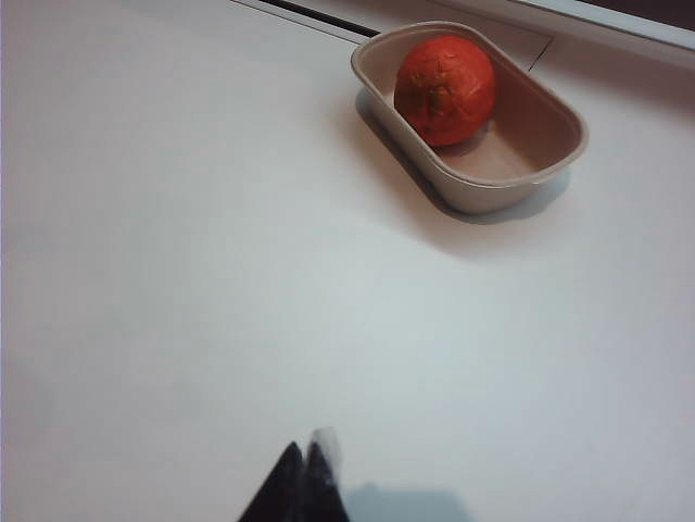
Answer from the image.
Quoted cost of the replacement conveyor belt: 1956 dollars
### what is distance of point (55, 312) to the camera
30.8 centimeters

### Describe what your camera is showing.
A round orange-red object sits in a beige container on a pale surface, with dark gripper tips at the bottom edge.

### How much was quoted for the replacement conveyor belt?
The replacement conveyor belt was quoted at 1956 dollars.

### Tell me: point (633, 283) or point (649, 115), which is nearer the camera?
Point (633, 283)

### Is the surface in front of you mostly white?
Yes, it is.

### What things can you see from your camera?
A round orange-red object, a beige container, a white surface and dark gripper tips.

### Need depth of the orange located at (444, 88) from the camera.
33.9 centimeters

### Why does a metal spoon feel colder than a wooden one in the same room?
Metal conducts heat away from your hand faster than wood does.

